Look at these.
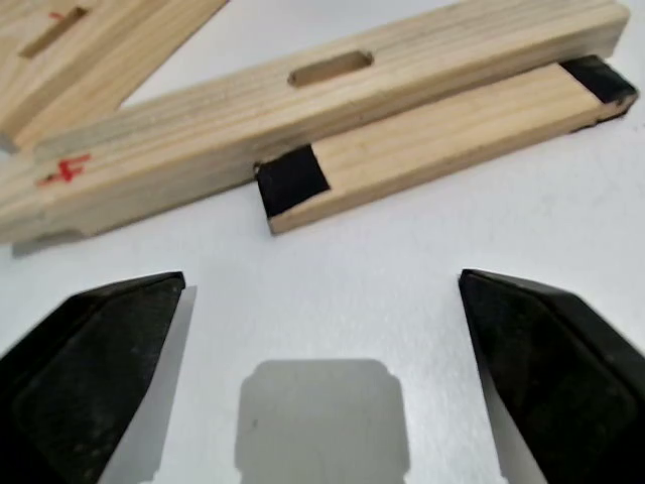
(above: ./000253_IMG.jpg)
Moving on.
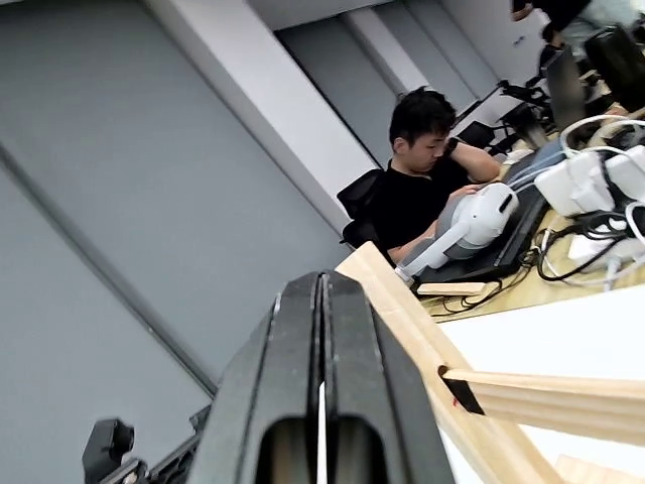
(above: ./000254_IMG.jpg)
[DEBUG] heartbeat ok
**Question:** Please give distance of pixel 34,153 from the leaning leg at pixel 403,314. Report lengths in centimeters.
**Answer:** Approx. 185.1 centimeters.

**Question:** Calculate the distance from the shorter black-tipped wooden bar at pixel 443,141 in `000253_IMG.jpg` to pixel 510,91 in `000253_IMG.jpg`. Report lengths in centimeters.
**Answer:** Approx. 3.6 centimeters.

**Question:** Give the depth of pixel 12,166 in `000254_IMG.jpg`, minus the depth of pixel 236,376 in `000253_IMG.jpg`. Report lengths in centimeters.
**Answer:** 122.0 centimeters.

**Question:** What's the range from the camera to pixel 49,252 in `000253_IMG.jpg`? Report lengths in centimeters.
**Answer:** Approx. 12.1 centimeters.

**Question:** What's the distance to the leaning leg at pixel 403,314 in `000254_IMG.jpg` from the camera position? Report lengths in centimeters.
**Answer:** Approx. 19.3 centimeters.

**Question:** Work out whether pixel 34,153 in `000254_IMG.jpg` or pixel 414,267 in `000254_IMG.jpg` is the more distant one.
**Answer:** Pixel 34,153 in `000254_IMG.jpg`.

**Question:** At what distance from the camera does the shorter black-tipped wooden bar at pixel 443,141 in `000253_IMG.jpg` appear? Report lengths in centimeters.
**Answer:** Approx. 11.1 centimeters.

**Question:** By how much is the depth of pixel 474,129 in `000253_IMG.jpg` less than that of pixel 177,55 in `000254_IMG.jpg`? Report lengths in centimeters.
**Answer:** 164.4 centimeters.

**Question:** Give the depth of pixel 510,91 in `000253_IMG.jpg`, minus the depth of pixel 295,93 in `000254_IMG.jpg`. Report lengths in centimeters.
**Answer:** -168.3 centimeters.

